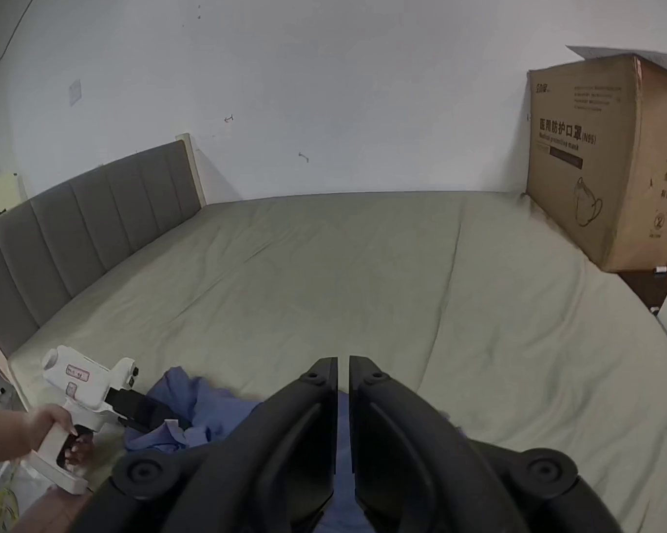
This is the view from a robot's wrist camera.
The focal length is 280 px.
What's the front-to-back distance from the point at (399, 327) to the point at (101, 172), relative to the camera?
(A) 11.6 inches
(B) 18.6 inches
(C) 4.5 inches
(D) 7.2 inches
(A) 11.6 inches
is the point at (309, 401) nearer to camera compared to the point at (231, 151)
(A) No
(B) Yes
(B) Yes
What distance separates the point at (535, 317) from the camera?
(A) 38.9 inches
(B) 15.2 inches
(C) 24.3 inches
(B) 15.2 inches
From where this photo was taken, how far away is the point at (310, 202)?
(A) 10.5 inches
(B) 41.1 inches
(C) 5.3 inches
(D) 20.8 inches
(B) 41.1 inches
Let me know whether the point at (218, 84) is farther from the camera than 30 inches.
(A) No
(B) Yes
(B) Yes
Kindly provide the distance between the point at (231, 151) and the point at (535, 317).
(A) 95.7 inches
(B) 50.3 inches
(B) 50.3 inches
